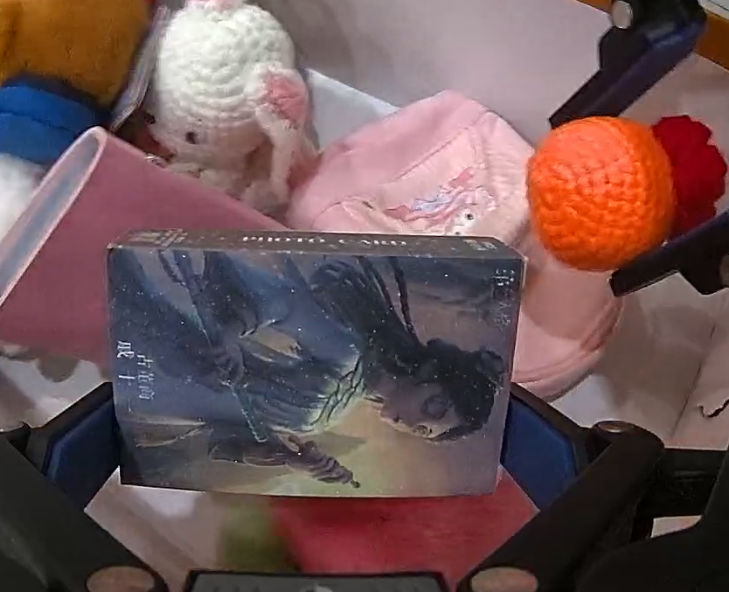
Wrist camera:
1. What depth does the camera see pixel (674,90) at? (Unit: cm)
18.2 centimetres
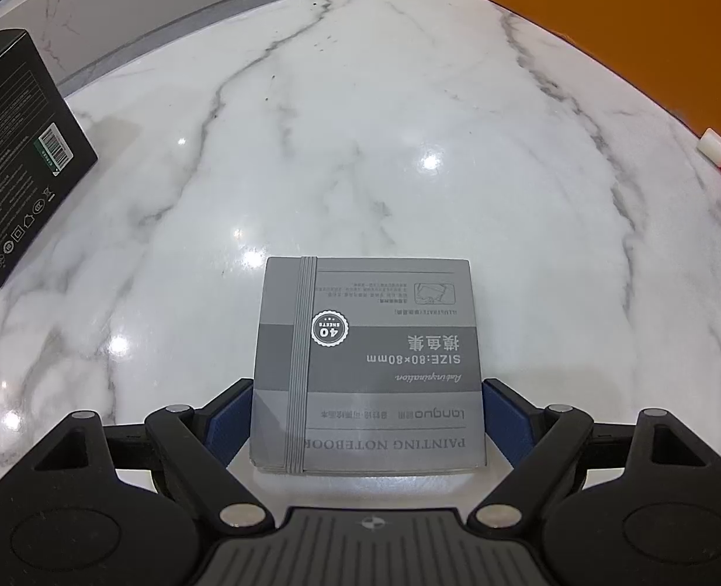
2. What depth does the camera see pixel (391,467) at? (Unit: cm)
13.1 centimetres
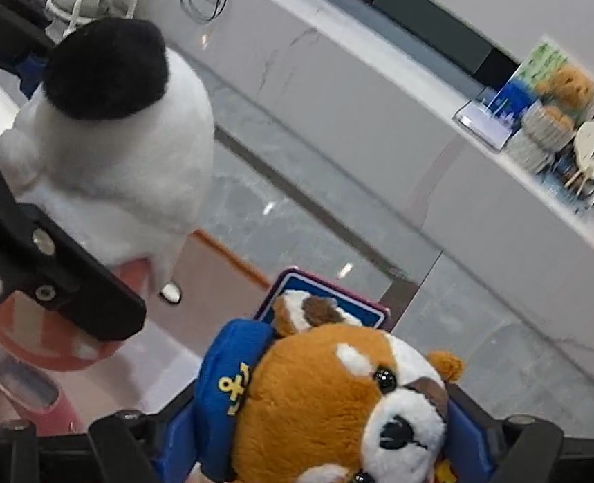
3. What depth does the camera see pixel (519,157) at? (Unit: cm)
126.1 centimetres
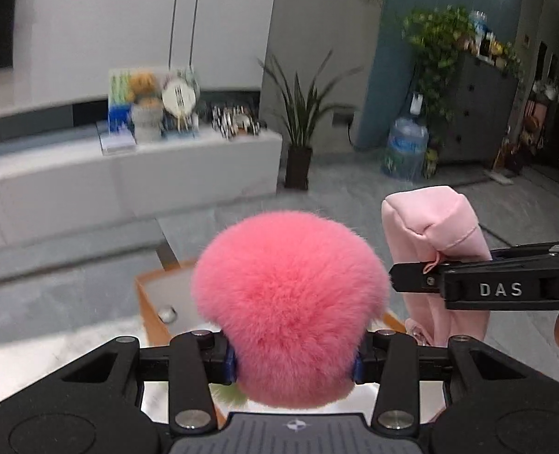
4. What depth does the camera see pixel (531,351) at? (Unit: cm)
96.2 centimetres
